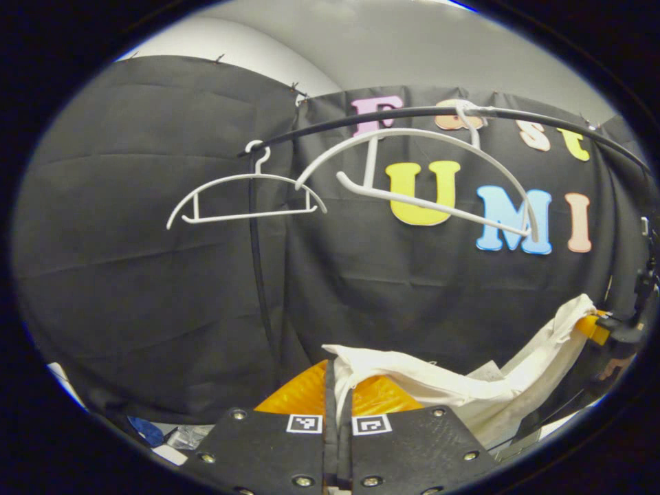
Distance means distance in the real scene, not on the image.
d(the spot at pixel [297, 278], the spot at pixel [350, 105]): 111 cm
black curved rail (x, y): [445, 111]
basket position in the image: Not found
